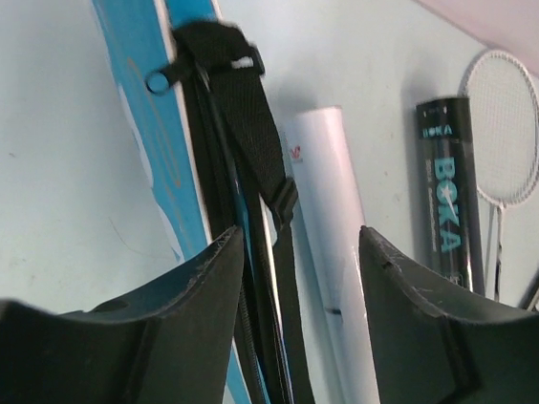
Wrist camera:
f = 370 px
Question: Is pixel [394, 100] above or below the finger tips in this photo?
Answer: above

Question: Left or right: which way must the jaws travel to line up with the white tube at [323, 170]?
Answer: right

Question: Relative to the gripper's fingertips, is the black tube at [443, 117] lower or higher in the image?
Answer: higher

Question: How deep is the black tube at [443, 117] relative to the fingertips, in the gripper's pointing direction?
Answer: approximately 27.6 cm

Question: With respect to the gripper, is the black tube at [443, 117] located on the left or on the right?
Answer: right

